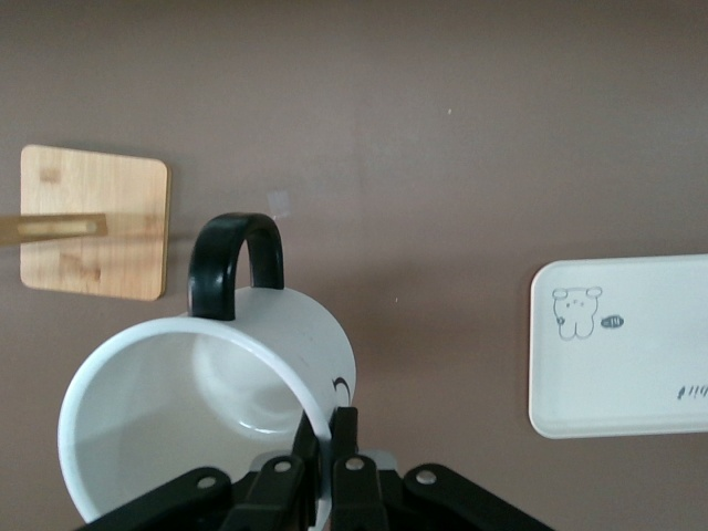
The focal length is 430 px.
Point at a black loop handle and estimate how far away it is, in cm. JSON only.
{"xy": [219, 240], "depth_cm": 14.5}
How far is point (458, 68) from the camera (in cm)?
46.8
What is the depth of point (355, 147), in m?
0.479
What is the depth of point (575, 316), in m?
0.506
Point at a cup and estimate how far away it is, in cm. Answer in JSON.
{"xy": [210, 386], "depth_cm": 21.1}
